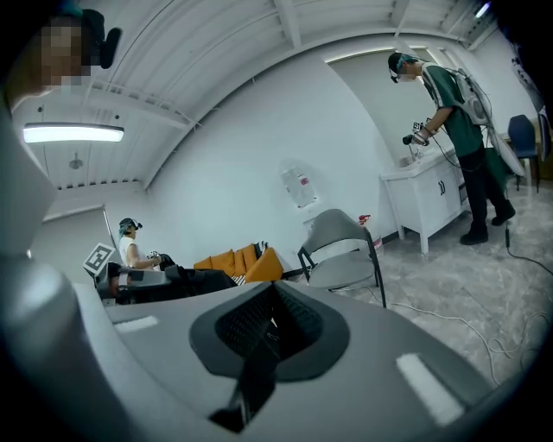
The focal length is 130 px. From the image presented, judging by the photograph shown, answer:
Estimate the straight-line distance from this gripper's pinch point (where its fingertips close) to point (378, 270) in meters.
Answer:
0.922

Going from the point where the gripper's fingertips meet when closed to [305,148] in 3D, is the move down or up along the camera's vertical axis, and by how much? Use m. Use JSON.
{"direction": "up", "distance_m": 0.903}

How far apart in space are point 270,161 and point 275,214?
0.709 metres

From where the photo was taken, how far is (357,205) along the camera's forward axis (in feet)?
4.627

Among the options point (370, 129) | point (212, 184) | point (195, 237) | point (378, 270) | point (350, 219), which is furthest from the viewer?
point (195, 237)

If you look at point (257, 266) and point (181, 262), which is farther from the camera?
point (181, 262)

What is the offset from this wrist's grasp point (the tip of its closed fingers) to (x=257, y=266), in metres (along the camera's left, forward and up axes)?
(0.171, 1.227, -0.455)

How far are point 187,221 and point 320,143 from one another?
8.332ft

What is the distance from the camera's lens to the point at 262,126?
1.552 m

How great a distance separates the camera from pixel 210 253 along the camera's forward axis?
215.8 centimetres

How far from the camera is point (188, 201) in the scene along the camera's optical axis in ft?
6.936

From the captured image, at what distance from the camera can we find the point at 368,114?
1.167 m

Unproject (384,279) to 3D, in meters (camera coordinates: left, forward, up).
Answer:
(-1.087, 0.994, -0.600)

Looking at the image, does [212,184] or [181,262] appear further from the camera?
[181,262]

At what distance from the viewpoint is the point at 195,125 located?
71.21 inches

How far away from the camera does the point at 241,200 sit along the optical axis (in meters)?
1.830

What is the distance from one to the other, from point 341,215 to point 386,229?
0.950 meters

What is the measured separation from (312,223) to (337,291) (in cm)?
74.0

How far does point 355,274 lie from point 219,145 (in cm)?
227.0

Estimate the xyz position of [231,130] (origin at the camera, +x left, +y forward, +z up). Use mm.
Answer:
(649, 1682, 1311)

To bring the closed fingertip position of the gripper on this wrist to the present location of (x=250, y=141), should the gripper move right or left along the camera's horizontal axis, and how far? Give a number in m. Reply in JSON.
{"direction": "left", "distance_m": 0.332}

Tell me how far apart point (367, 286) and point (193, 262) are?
9.492ft

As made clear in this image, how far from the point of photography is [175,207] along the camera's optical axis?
2.246 m

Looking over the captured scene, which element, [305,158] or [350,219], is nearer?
[350,219]

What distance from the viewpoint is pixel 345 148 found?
1335 millimetres

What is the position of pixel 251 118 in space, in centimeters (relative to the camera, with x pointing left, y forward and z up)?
(33.5, 157.2, 141.7)

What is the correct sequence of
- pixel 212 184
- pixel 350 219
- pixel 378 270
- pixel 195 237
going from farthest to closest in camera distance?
pixel 195 237 → pixel 212 184 → pixel 350 219 → pixel 378 270
